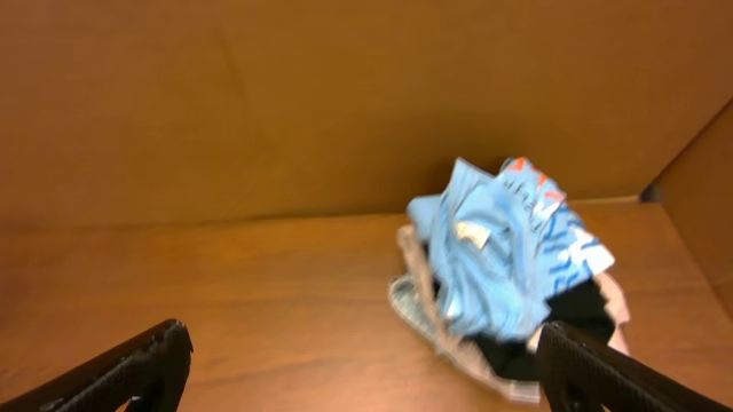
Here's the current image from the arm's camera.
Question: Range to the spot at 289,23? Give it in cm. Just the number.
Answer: 38

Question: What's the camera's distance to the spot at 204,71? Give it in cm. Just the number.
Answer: 43

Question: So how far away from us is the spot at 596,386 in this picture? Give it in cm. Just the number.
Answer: 7

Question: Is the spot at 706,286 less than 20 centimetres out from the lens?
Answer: No.

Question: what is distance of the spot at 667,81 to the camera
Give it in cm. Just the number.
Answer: 47

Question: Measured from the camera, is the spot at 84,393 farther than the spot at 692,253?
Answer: No.

